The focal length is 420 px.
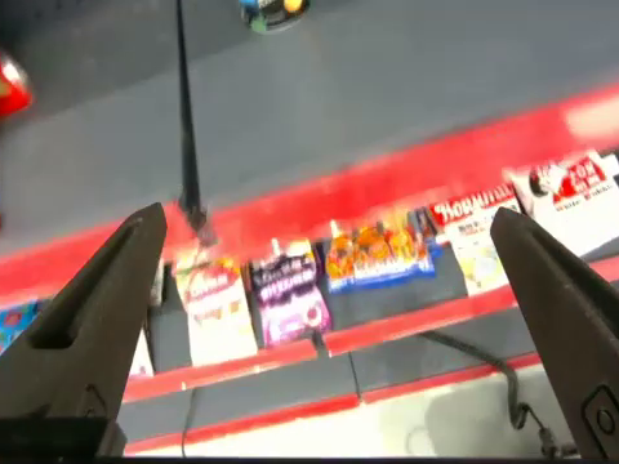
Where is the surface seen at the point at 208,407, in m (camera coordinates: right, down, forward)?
(-0.249, 0.434, 1.020)

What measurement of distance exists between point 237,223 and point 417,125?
5.21 inches

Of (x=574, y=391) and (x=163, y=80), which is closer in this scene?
(x=574, y=391)

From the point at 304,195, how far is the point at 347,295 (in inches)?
15.74

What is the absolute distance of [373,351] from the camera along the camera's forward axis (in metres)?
0.99

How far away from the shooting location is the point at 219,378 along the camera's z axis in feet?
2.21

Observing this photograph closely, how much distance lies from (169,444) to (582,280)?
1.13 meters

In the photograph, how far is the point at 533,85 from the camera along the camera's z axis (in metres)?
0.26

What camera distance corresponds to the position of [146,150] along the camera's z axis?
0.32 m

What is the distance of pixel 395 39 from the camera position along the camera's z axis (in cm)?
31.3

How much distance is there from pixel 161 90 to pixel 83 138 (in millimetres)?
78

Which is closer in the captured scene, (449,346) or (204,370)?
(204,370)

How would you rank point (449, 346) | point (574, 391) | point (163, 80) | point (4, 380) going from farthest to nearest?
point (449, 346), point (163, 80), point (574, 391), point (4, 380)

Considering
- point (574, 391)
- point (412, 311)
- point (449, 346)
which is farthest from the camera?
point (449, 346)

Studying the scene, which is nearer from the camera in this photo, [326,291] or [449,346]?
[326,291]

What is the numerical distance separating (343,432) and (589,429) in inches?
41.27

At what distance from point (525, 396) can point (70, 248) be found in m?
1.01

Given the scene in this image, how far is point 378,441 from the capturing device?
3.308 ft

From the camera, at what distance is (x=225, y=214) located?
28.0 centimetres

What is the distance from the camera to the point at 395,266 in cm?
62.8

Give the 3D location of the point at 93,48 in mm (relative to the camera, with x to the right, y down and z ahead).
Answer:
(-217, -184, 419)

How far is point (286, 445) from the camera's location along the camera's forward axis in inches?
41.12

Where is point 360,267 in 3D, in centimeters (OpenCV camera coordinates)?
(7.6, 5.5, 63.8)
